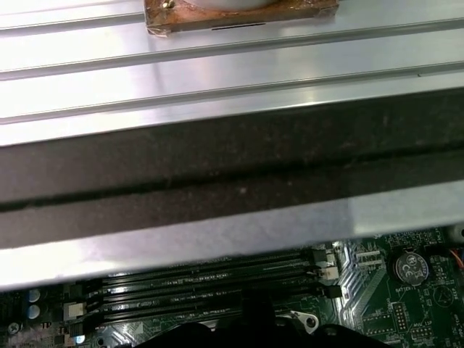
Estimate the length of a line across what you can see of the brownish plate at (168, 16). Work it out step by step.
Real size ≈ 13.2 cm
Edges: (146, 18), (306, 18)
Apparent size = 306 - 146 = 160 px
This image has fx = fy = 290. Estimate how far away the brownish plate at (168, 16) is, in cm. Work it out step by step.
Depth = focal length * real size / apparent size = 290 * 13.2 / 160 = 23.9 cm
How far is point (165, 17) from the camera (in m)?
0.232
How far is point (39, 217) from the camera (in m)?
0.037
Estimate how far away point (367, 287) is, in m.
0.177
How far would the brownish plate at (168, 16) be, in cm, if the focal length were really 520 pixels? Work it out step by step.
Depth = focal length * real size / apparent size = 520 * 13.2 / 160 = 42.9 cm
